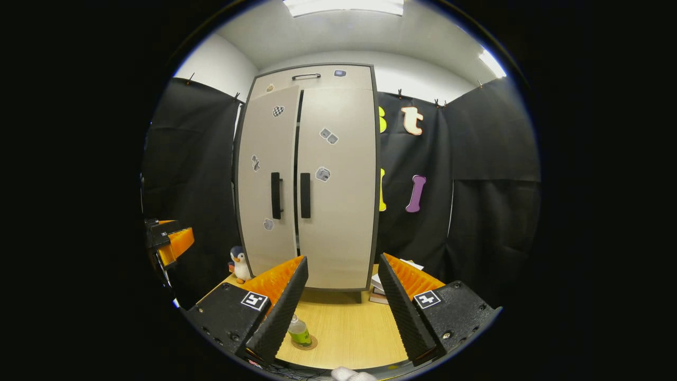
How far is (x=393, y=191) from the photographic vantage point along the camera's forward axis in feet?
3.174

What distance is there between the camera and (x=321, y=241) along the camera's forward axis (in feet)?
1.602

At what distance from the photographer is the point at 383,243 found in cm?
103.5

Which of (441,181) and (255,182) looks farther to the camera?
(441,181)

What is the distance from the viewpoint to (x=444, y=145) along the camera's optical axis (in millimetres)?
888

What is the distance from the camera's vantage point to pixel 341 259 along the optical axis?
1.649 ft

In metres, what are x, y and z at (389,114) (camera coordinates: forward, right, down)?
(0.867, 0.336, -0.678)

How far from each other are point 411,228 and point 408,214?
11.7cm

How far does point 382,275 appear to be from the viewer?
131 millimetres

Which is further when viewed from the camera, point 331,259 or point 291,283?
point 331,259

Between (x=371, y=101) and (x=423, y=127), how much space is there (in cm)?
69.7

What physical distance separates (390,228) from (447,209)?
48.0 centimetres

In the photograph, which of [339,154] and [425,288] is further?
[339,154]

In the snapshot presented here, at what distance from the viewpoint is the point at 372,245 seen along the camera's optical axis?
0.511m

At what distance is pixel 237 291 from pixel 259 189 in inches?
19.03

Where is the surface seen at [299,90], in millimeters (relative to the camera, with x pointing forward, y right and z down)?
(424, -146, -476)

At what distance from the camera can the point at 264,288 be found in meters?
0.086
